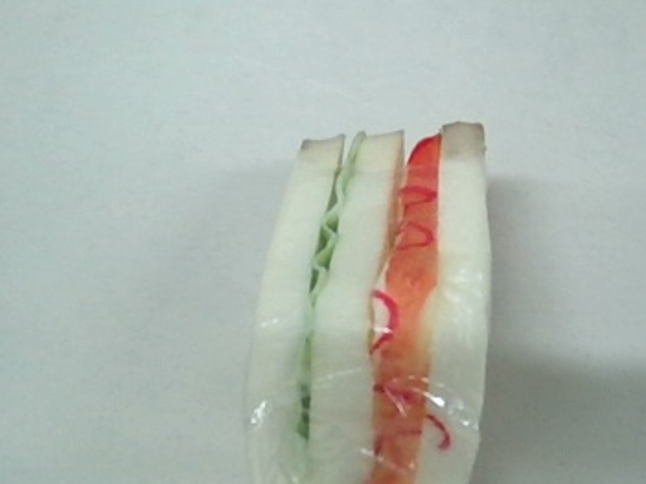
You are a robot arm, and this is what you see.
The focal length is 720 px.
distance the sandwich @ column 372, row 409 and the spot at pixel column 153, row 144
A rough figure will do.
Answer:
about 15 centimeters
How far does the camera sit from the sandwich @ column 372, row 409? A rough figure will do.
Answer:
about 12 centimeters
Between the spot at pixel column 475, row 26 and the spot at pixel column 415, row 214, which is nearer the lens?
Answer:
the spot at pixel column 415, row 214
